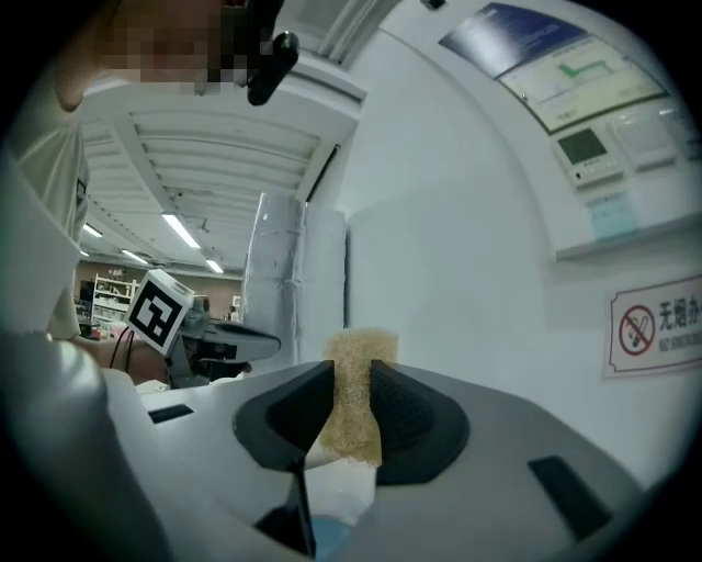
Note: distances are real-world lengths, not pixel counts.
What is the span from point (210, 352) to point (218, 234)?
3.397 metres

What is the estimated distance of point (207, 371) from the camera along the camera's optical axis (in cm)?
16.8

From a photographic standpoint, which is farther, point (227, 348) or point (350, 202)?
point (350, 202)

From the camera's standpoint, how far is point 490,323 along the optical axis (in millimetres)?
233

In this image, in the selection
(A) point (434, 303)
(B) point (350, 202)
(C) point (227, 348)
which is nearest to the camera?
(C) point (227, 348)

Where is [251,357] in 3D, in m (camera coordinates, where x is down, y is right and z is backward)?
(0.097, -0.127, -0.181)

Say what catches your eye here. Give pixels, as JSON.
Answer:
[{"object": "sponge", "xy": [353, 396]}]

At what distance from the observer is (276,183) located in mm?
1589

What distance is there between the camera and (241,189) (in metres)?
1.583

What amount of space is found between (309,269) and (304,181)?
4.534 ft

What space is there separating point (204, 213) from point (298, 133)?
1942 mm

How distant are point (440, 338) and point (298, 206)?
630 mm

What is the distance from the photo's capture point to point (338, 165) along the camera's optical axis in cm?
96.6

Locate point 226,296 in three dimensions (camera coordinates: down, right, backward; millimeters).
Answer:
(506, -3825, -4349)

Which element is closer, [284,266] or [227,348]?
[227,348]

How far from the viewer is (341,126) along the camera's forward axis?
81.1 centimetres

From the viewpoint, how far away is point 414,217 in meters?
0.408

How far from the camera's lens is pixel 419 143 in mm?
392
